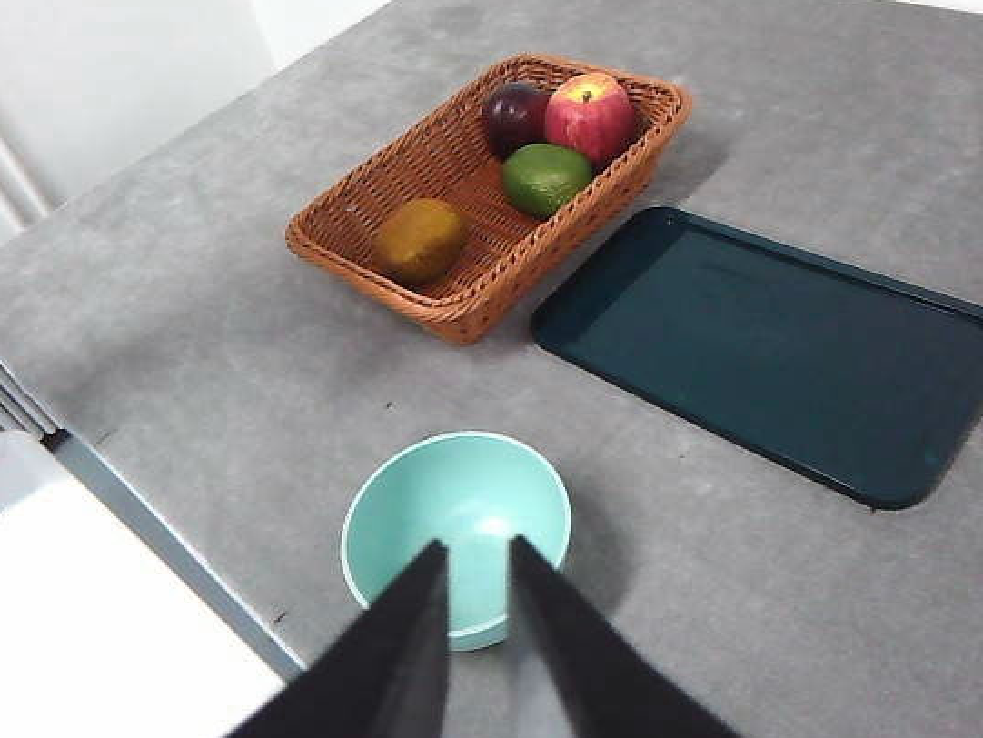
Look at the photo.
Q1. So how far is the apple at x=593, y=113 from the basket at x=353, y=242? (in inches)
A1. roughly 8.2 in

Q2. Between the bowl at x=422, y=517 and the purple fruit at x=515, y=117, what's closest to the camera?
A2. the bowl

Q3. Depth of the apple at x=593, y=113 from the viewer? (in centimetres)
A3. roughly 61.3 cm

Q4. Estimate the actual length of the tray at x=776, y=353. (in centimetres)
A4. roughly 26.8 cm

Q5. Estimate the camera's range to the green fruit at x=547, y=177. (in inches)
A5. roughly 23.5 in

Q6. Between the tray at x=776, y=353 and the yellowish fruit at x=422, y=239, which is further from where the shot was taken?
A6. the yellowish fruit

